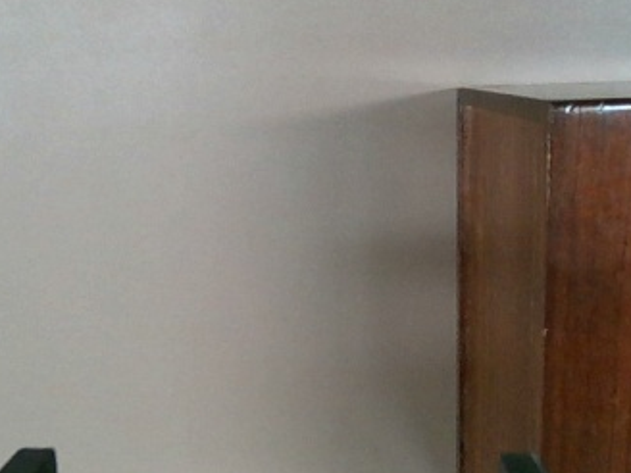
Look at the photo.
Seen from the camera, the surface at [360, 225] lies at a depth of 57.1 cm.
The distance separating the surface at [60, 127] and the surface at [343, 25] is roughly 22.2 cm.
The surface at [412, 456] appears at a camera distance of 61.4 cm.
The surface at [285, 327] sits 58.8 cm from the camera.
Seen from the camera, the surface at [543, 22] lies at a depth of 53.9 cm.
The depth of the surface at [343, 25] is 53.7 cm.
